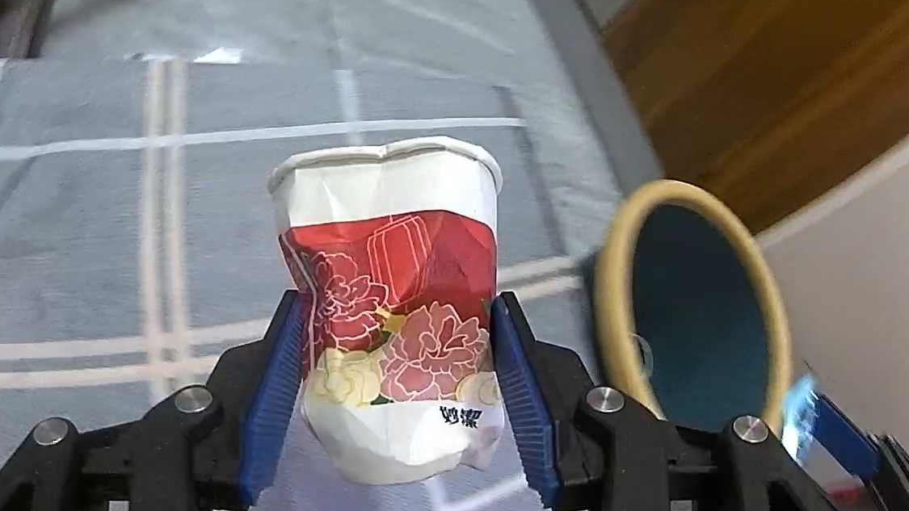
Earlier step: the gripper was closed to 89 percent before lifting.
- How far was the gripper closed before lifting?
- It was closed to 89 percent.
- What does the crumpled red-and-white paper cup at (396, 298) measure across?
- Looks like 4.3 centimeters.
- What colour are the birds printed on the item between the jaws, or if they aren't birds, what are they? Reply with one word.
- Flowers
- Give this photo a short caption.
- Gripper holding a crumpled paper cup
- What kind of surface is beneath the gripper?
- It is a surface covered with a grey-blue cloth with pale crossing stripes.
